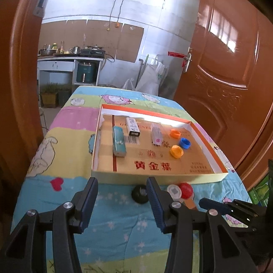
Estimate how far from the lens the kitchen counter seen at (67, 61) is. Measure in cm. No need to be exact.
123 cm.
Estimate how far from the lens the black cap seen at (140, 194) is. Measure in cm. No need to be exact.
18 cm.
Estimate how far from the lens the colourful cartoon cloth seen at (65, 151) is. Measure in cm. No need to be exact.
21 cm.
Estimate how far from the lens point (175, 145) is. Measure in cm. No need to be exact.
32 cm.
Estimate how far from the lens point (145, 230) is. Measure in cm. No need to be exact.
14 cm.
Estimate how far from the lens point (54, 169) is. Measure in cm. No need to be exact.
17 cm.
